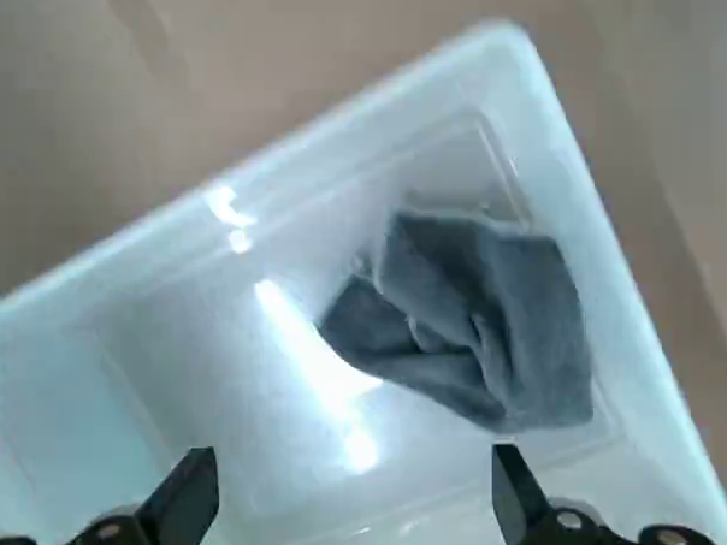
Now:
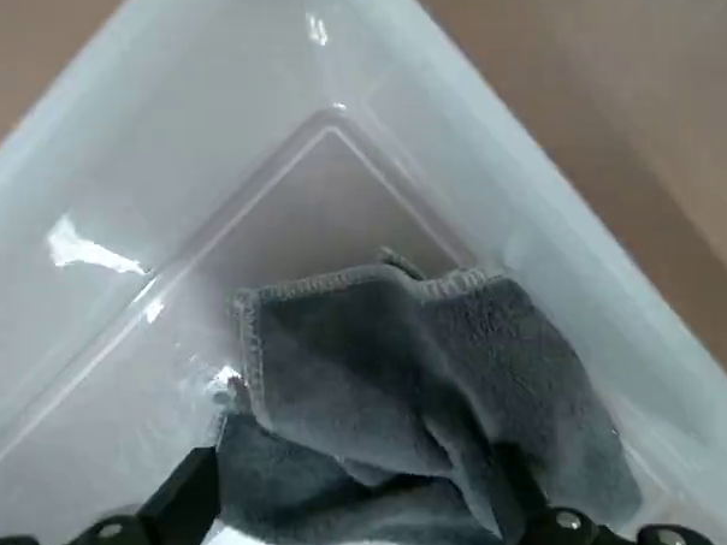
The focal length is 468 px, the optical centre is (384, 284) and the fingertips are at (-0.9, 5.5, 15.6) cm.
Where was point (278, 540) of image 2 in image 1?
[356, 364]
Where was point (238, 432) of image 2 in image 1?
[354, 292]
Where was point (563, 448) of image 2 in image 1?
[551, 347]
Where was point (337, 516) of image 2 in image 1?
[396, 360]
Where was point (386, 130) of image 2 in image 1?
[506, 131]
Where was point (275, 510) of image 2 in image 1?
[359, 348]
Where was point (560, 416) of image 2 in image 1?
[553, 333]
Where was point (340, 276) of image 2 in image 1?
[452, 213]
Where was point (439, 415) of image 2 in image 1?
[483, 312]
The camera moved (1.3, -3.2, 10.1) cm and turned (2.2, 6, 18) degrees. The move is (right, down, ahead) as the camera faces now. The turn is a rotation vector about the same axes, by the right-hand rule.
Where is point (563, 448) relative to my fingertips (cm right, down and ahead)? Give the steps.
Same point in image 1: (551, 347)
Lens distortion: small
With the camera's turn undone = (551, 347) rotated by (-2.2, -6, -18) degrees = (512, 317)
Parallax in y = 317 − 448 = -131 px
Pixels from centre = 317 − 284 = 33 px
Depth = (focal length × move down − pixels from centre × move ahead) / parallax = (468 × (-3.2) − 33 × 10.1) / (-131) = (-1497.6 − 333.3) / (-131) = -1830.9 / (-131) = 14.0 cm
Right of the camera = (x − centre x) × depth / focal length = (563 − 384) × 14.0 / 468 = 5.4 cm
Down from the camera = (y − centre y) × depth / focal length = (448 − 284) × 14.0 / 468 = 4.9 cm
Offset = (right, down, depth) − fingertips = (5.4, 4.9, 14.0) − (-0.9, 5.5, 15.6) = (6.3, -0.6, -1.6) cm
Between the fingers? no
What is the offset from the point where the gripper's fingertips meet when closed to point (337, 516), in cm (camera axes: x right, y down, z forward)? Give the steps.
Same point in image 1: (396, 360)
Lens distortion: small
With the camera's turn undone = (396, 360) rotated by (-2.2, -6, -18) degrees = (374, 378)
Parallax in y = 378 − 516 = -138 px
Pixels from centre = 378 − 284 = 94 px
Depth = (focal length × move down − pixels from centre × move ahead) / parallax = (468 × (-3.2) − 94 × 10.1) / (-138) = (-1497.6 − 949.4) / (-138) = -2447 / (-138) = 17.7 cm
Right of the camera = (x − centre x) × depth / focal length = (337 − 384) × 17.7 / 468 = -1.8 cm
Down from the camera = (y − centre y) × depth / focal length = (516 − 284) × 17.7 / 468 = 8.8 cm
Offset = (right, down, depth) − fingertips = (-1.8, 8.8, 17.7) − (-0.9, 5.5, 15.6) = (-0.9, 3.3, 2.1) cm
Between the fingers? no
